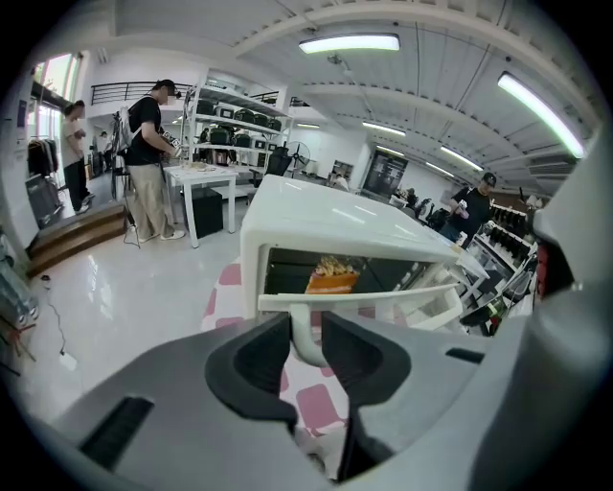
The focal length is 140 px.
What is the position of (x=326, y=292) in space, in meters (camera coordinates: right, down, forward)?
(0.048, 0.105, 0.292)

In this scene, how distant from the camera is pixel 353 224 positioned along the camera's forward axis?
0.176m

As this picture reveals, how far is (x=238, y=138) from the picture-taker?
197.3 centimetres

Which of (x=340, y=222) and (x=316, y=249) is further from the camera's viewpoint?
(x=340, y=222)

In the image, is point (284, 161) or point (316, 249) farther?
point (284, 161)

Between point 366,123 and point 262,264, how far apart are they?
4.900m

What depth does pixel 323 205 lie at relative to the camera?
0.691ft

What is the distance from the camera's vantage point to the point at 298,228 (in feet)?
0.436

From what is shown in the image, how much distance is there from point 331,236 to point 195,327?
1104 millimetres

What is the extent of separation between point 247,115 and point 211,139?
739mm

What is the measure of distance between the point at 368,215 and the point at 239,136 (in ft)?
8.974

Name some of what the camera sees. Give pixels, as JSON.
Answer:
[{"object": "door handle", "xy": [306, 331]}]

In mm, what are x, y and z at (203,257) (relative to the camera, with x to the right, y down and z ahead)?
(-989, 151, 1253)

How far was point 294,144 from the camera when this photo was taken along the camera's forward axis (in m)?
3.481

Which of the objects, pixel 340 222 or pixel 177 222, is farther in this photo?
pixel 177 222

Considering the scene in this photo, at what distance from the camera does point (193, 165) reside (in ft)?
4.474

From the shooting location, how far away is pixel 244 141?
209.1cm

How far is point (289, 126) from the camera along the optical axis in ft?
8.441
